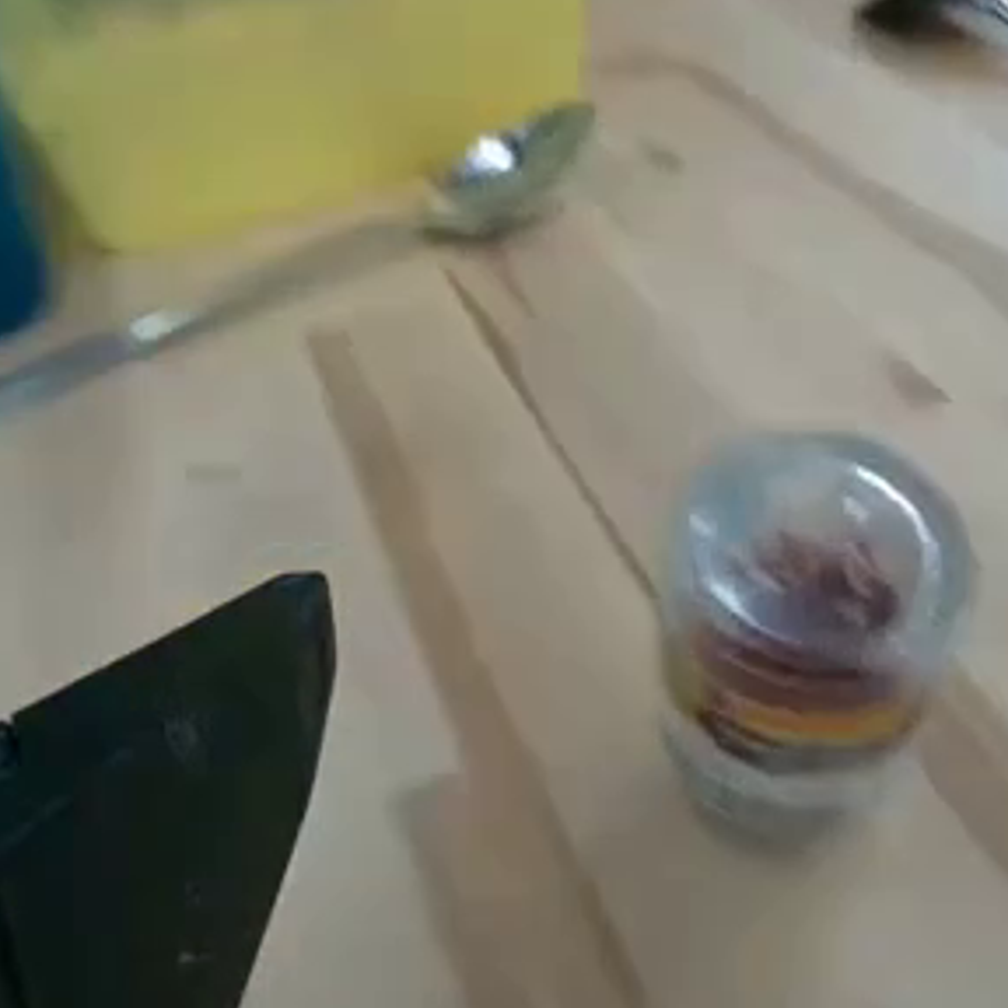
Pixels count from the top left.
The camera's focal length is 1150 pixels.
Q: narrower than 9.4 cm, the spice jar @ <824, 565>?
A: Yes.
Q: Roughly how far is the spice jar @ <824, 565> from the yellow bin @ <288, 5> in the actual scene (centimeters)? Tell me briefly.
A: About 26.3 cm apart.
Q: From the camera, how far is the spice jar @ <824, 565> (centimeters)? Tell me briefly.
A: About 15.9 cm.
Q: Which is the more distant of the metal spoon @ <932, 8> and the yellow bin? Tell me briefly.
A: The metal spoon is more distant.
